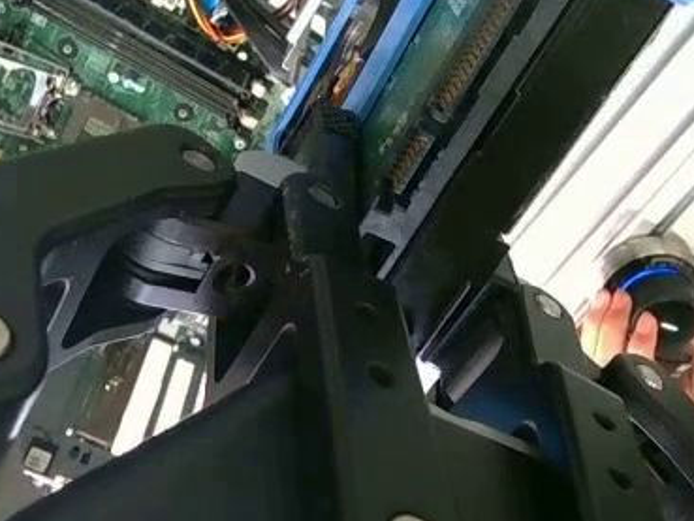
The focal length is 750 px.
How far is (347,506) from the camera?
0.212ft

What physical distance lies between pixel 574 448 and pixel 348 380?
29 millimetres

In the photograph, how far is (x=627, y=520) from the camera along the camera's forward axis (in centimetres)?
7.9

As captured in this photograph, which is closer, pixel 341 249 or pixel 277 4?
pixel 341 249

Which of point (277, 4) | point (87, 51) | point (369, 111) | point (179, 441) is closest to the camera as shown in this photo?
point (179, 441)

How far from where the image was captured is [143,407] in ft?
1.597

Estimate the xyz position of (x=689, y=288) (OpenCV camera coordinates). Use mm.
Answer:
(222, 18, 484)

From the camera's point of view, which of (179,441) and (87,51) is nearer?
(179,441)

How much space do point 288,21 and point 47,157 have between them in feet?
0.962

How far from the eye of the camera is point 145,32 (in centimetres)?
40.7

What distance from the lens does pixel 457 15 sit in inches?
4.87

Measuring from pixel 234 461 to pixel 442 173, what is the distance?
66 millimetres

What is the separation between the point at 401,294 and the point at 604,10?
0.056 metres

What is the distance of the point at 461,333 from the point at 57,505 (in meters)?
0.084

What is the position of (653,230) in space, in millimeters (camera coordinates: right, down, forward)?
(209, -21, 508)

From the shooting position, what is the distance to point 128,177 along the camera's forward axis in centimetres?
9.7

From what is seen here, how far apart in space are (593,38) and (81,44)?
381mm

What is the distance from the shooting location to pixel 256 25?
13.96 inches

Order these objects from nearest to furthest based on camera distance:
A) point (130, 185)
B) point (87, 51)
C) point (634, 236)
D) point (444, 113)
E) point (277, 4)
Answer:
point (130, 185)
point (444, 113)
point (277, 4)
point (87, 51)
point (634, 236)

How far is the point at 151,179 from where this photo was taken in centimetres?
9.9

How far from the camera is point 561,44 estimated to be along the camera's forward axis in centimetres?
10.9

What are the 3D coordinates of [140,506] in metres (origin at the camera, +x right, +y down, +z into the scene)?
(-0.017, 0.021, 0.064)

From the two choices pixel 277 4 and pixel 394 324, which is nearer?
pixel 394 324
